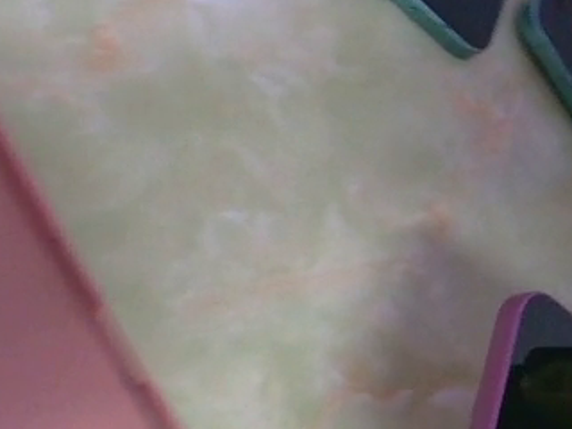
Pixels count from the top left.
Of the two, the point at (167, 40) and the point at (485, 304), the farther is the point at (485, 304).
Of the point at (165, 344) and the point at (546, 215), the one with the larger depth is the point at (546, 215).
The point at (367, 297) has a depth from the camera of 0.219 meters.
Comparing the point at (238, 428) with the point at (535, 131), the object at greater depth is the point at (535, 131).
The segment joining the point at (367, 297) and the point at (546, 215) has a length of 0.096 meters.
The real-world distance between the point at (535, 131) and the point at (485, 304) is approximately 0.079 meters.
